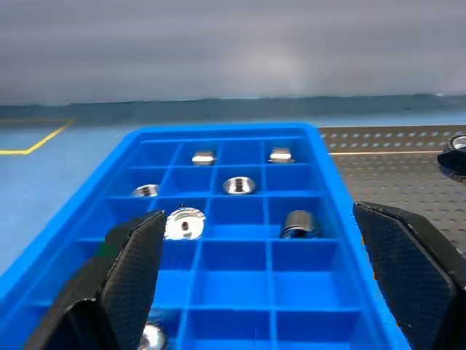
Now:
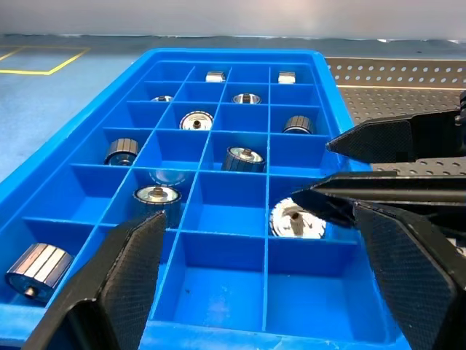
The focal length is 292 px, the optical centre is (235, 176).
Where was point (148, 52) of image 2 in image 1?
[131, 133]
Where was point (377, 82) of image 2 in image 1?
[374, 148]
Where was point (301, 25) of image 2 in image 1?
[287, 86]
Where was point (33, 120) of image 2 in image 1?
[2, 215]
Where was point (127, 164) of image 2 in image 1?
hidden
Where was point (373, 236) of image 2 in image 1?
on the gripper
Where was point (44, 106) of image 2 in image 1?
[17, 194]
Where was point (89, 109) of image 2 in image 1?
[57, 222]
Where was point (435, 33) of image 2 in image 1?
[420, 88]
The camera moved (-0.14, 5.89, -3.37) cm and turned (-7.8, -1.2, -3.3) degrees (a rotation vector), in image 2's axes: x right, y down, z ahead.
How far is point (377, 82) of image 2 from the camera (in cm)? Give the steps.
Match in image 1: (374, 148)
Lens distortion: small
Without the rotation = (374, 148) rotated by (7.8, 1.2, 3.3) degrees = (387, 115)
Parallax in y = 115 - 82 = 33 px
Pixels from centre = 115 - 176 = -61 px
Depth = (focal length * move down - pixels from centre * move ahead) / parallax = (292 * 5.89 - (-61) * (-3.37)) / 33 = (1719.88 - 205.57) / 33 = 1514.31 / 33 = 45.9 cm
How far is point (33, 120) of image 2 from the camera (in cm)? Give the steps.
Match in image 1: (2, 215)
Lens distortion: too large to triangulate
Depth by eye ≈ 38.6 cm
